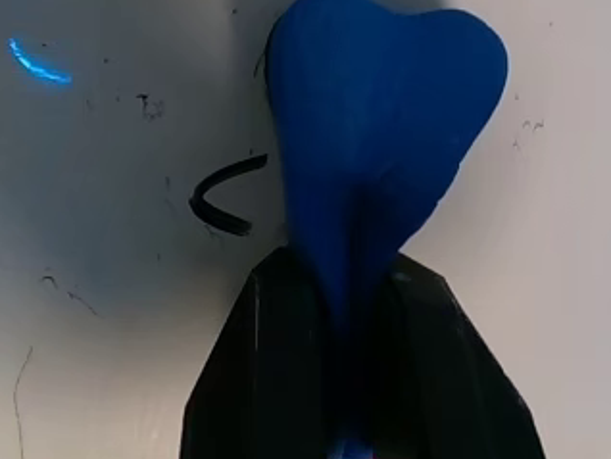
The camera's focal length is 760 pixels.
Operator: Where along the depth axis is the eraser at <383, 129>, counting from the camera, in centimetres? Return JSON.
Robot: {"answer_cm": 10.7}
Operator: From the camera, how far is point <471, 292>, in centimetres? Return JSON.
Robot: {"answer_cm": 13.8}
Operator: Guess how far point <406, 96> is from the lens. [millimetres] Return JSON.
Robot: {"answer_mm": 107}
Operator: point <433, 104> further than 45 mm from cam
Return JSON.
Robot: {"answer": true}
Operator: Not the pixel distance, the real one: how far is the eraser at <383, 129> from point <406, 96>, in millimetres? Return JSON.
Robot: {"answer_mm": 6}
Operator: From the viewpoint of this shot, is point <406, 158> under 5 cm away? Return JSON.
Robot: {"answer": false}
